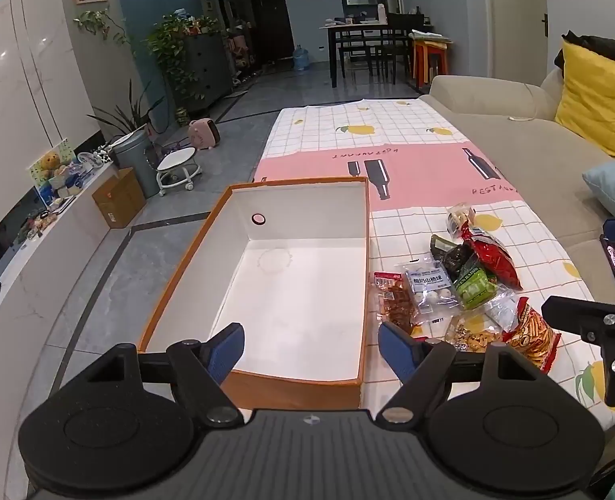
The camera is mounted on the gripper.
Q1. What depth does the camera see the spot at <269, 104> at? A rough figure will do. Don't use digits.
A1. two hundred seventy-six centimetres

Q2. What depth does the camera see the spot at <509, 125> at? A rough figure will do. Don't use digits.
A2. seventy-six centimetres

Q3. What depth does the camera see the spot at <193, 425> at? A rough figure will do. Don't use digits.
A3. five centimetres

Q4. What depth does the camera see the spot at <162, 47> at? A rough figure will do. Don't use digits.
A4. two hundred five centimetres

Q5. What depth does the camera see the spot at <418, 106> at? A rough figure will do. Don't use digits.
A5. ninety-five centimetres

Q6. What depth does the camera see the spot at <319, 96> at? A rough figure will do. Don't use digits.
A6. two hundred seventy-four centimetres

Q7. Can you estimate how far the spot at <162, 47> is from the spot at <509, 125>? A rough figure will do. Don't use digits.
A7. two hundred eighty centimetres

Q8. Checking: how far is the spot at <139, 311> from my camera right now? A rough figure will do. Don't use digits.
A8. ninety-five centimetres

